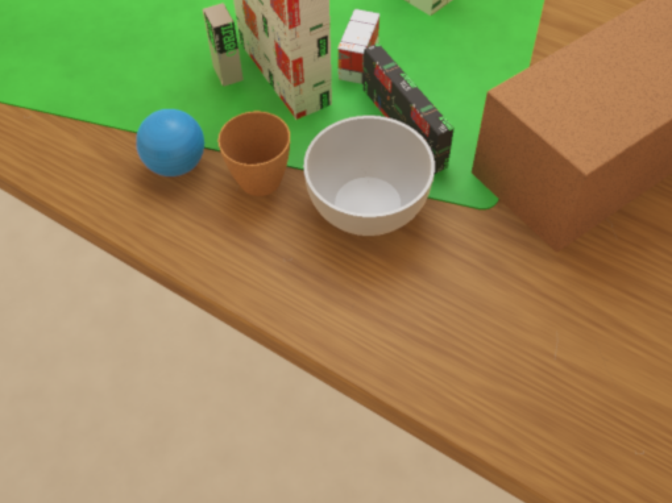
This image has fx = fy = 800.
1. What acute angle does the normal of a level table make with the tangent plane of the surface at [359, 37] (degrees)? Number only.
90
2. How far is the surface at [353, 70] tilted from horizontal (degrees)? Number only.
90
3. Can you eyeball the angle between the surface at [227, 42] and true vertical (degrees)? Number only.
0
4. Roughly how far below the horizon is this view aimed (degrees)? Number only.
57
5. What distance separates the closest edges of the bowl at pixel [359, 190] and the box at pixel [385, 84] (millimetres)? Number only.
13
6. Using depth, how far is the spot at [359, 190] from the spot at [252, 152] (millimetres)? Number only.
98
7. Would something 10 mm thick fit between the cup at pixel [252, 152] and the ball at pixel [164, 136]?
yes
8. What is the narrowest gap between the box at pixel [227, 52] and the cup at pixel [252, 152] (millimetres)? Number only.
90
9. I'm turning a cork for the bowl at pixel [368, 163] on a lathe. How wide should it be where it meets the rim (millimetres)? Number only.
97
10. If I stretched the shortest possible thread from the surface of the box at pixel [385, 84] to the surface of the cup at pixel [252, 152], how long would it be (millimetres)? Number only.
101
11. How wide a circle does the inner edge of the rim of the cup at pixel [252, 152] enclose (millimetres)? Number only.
56
